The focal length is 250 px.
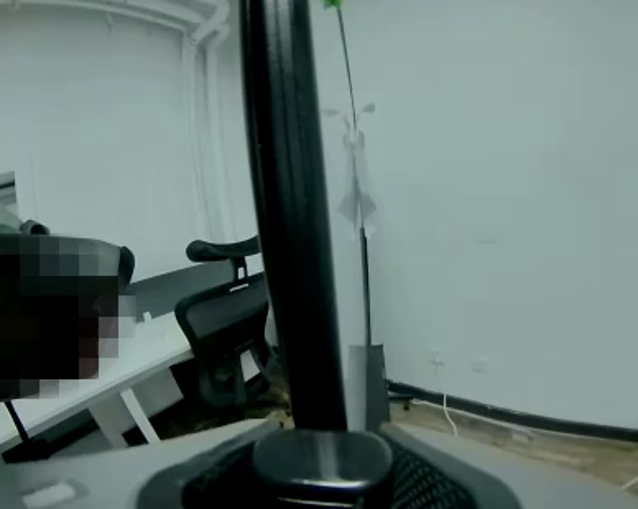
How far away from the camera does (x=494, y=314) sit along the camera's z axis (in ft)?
3.906

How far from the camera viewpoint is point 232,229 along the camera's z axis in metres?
1.982

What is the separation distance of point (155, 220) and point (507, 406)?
2.709 meters

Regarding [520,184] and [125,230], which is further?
[125,230]

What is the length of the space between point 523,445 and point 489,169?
157.4 cm

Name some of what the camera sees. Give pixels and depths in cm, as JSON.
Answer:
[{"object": "white desk", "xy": [132, 366], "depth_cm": 84.0}, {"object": "black office chair", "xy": [222, 317], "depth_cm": 103.9}]

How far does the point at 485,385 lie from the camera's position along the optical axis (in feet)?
4.054

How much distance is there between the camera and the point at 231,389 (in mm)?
1084

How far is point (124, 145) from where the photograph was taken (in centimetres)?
144.8

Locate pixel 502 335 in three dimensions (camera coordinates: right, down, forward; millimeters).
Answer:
(1061, 429, 1168)

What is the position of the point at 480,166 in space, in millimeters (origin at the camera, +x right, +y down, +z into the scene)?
(816, -485, 1144)

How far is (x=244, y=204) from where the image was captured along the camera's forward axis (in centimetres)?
196.2

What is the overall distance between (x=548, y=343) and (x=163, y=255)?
8.312 ft

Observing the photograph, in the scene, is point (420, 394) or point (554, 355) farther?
point (420, 394)

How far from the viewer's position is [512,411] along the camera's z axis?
3.690 ft

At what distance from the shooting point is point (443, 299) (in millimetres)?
1361

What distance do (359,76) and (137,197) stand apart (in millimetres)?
1614
